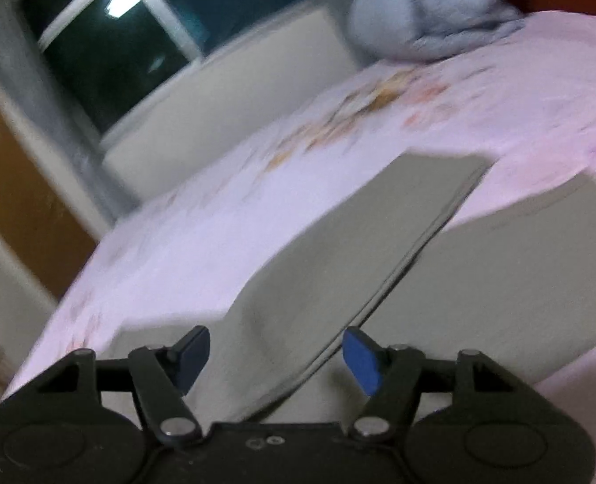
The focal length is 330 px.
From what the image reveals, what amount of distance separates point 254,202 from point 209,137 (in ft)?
4.245

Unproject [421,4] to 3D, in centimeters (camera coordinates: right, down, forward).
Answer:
(32.7, -61.4, 63.8)

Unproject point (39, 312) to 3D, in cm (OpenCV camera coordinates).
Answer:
(-205.9, 54.2, 198.5)

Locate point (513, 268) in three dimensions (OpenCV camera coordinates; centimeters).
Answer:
(15.4, 1.7, 19.7)

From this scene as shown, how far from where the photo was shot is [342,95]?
96.2 cm

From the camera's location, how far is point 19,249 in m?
1.870

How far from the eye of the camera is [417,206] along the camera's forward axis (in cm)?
30.7

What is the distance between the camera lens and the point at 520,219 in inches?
8.82

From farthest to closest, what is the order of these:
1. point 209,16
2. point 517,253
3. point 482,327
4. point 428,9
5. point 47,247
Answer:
point 47,247
point 209,16
point 428,9
point 517,253
point 482,327

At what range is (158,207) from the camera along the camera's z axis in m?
1.199

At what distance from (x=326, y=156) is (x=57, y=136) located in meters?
1.736

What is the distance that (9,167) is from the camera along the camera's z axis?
1.581 meters

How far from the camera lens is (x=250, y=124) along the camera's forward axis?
1.694 meters

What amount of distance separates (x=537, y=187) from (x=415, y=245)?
13.4 cm

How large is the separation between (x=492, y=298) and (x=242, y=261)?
315mm

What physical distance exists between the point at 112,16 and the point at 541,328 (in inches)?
87.37

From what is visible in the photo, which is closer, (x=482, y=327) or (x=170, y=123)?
(x=482, y=327)

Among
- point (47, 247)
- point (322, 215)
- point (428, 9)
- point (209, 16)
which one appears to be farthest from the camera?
point (47, 247)

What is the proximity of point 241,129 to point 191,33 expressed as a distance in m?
0.659

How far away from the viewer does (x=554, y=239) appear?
19.1 centimetres

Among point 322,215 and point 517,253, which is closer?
point 517,253

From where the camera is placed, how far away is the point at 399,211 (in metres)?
0.318

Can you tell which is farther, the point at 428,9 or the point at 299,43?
the point at 299,43
